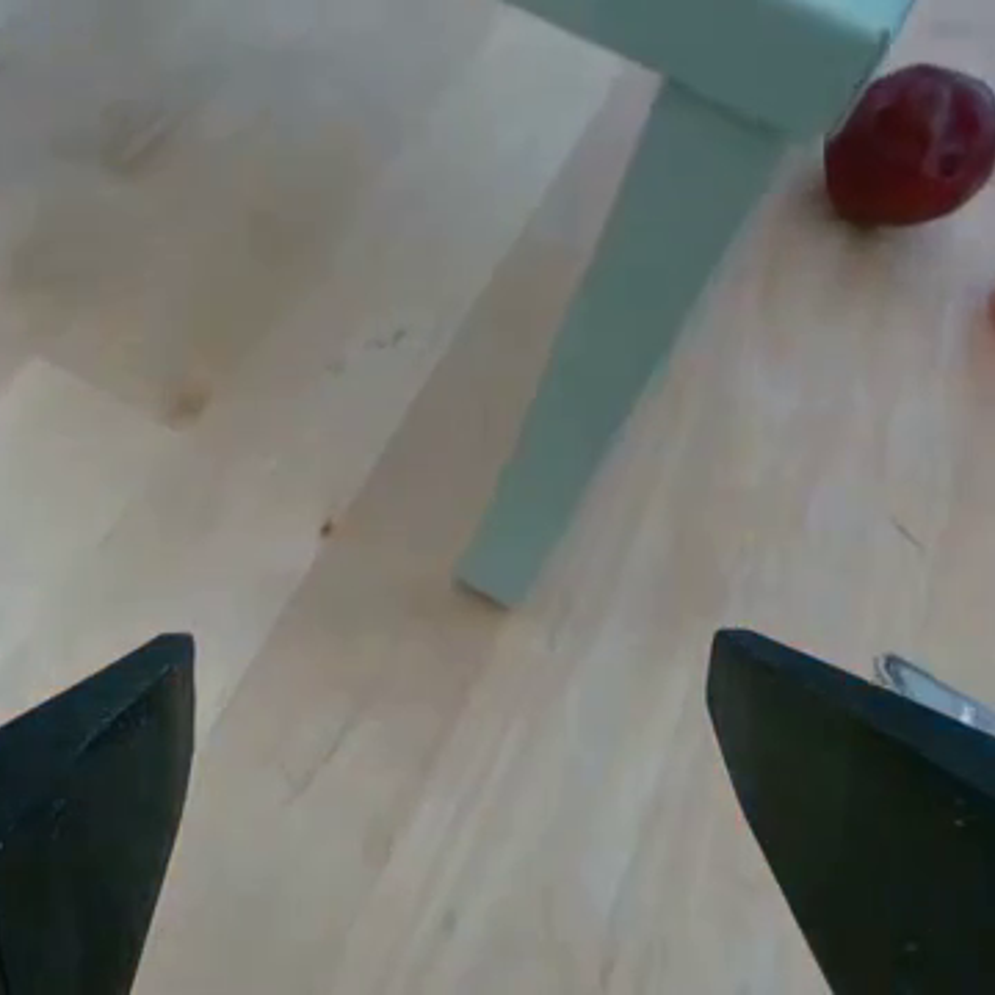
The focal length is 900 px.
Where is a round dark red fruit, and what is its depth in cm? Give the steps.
Location: (916, 142)
Edge pixels: (912, 67), (912, 222)
Apparent span = 222 - 67 = 155 px
Actual span ≈ 4.4 cm
Distance from the camera = focal length × actual span / apparent span = 900 × 4.4 / 155 = 25.5 cm
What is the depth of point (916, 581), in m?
0.227
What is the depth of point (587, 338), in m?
0.138
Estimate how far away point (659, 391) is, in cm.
24.8
